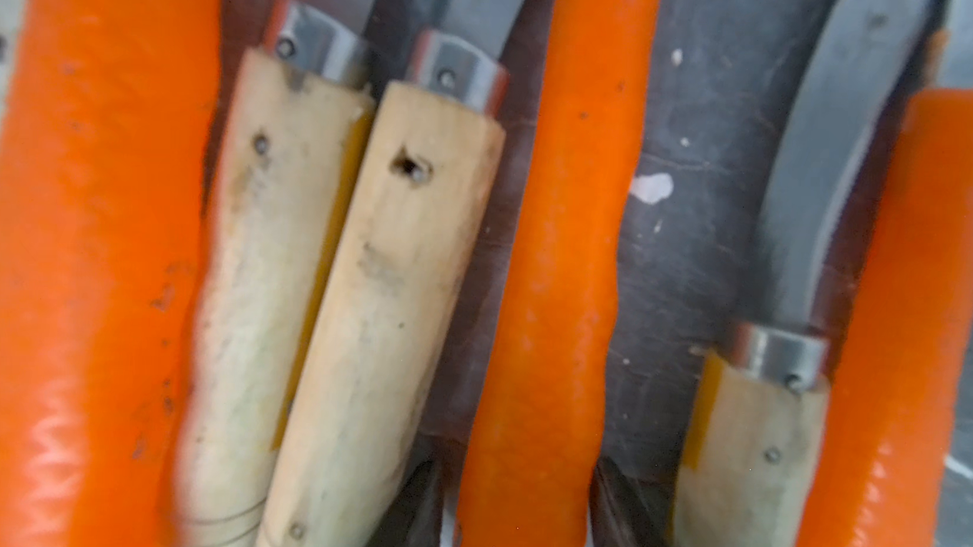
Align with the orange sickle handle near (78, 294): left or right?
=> Left
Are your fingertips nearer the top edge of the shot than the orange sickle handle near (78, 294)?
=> No
